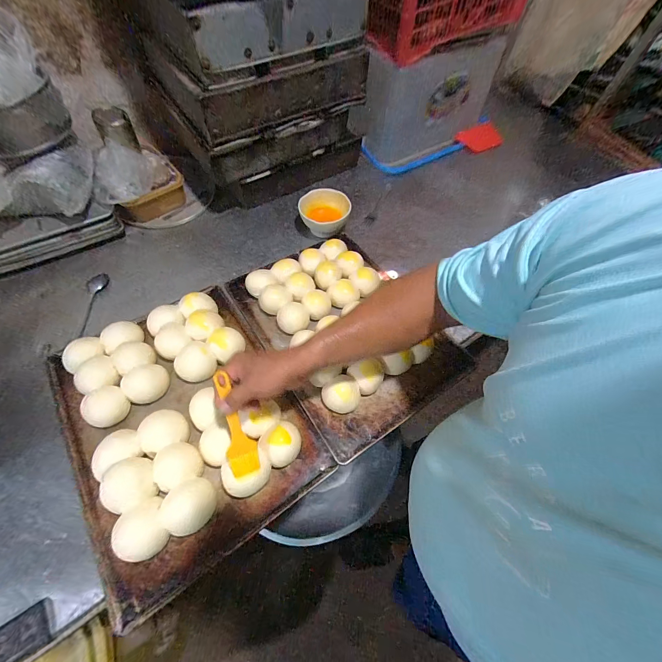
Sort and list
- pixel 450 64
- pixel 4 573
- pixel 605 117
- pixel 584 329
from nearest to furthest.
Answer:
1. pixel 584 329
2. pixel 4 573
3. pixel 450 64
4. pixel 605 117

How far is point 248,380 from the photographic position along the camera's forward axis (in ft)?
1.26

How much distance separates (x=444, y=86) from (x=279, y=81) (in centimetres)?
57.3

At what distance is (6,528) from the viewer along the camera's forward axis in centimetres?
41.6

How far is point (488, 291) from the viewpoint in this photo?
312 millimetres

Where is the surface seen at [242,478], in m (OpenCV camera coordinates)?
(-0.123, 0.205, 0.420)

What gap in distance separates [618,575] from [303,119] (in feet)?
2.65

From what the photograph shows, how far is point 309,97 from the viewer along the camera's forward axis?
0.64 metres

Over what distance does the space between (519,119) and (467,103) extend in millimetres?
292

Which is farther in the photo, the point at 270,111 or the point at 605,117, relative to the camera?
the point at 605,117

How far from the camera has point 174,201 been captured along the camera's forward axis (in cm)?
77.6

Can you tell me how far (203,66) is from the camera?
502mm

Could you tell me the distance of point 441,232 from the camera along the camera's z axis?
31.73 inches

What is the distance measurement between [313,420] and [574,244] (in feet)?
1.37

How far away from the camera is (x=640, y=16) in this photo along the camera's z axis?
0.84 meters

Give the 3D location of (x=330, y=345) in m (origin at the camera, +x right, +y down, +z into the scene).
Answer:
(0.000, 0.019, 0.406)

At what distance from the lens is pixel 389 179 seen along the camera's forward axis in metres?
0.92

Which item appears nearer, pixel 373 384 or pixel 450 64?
pixel 373 384

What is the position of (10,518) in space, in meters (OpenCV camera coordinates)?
(-0.446, 0.261, 0.421)

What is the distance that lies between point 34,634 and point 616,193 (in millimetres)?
738

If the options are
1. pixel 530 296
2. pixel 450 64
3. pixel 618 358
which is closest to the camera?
pixel 618 358

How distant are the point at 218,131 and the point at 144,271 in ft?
1.12
